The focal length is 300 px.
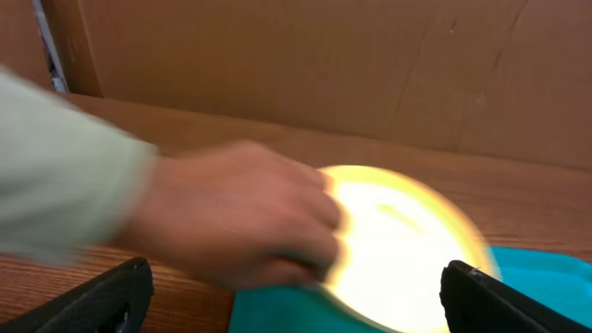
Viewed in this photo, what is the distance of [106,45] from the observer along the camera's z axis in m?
0.58

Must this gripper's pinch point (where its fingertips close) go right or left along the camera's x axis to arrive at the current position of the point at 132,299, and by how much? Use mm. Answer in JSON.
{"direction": "left", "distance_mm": 46}

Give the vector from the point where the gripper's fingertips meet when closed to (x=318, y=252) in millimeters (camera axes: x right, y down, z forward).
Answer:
(13, 15, 76)

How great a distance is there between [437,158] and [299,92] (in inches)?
11.65

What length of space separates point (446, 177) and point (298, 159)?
0.26 meters

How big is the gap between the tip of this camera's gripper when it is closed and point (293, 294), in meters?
0.20

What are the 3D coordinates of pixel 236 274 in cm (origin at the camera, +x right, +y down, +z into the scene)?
(-3.2, 5.6, 15.6)

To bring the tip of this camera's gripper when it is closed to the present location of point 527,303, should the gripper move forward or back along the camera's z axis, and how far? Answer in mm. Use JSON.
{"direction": "back", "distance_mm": 29}

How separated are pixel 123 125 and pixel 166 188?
445 mm

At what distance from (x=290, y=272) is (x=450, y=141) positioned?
1.796 feet

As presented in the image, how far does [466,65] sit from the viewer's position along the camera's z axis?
0.53m

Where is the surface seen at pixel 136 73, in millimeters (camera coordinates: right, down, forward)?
(-326, -190, 602)

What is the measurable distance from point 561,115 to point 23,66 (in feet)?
3.42

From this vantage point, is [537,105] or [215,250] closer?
[215,250]

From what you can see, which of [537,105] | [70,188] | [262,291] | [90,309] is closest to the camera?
[90,309]

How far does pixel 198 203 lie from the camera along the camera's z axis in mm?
154

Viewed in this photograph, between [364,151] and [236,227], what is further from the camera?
[364,151]

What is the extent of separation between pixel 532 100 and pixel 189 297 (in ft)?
2.12

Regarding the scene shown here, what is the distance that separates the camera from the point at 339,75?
21.97 inches

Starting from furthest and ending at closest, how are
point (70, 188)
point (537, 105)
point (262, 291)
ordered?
point (537, 105) → point (262, 291) → point (70, 188)

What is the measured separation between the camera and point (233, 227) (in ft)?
0.50

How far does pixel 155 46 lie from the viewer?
0.57m

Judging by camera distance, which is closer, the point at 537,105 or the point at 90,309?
the point at 90,309

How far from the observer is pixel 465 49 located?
514 millimetres

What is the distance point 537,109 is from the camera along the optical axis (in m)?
0.56

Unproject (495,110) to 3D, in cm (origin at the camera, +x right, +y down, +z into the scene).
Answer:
(37.5, -10.8, 56.5)

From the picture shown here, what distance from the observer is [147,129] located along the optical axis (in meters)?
0.52
